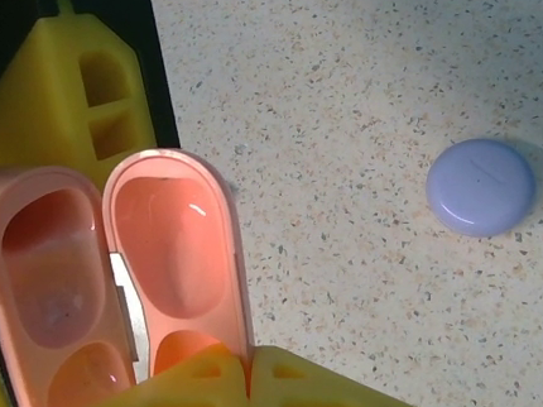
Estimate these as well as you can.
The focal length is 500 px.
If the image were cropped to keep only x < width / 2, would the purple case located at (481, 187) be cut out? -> Yes
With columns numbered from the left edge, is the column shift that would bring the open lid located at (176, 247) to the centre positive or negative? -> Positive
